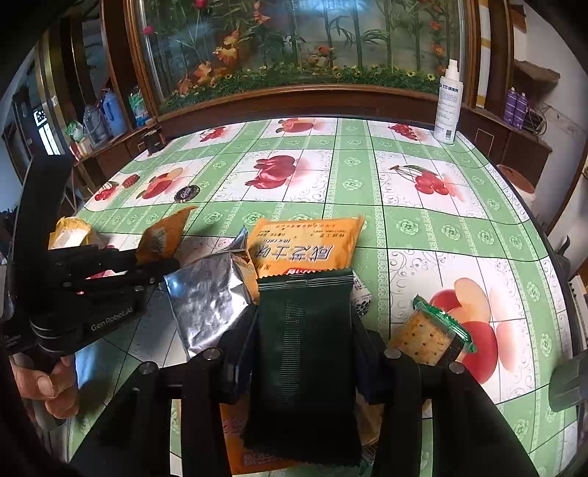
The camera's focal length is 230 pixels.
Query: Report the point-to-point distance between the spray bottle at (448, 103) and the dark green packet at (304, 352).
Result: 44.5 cm
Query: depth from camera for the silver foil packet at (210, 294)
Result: 12.6 cm
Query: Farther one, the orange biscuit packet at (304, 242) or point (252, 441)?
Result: The orange biscuit packet at (304, 242)
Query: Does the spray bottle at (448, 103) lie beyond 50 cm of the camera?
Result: No
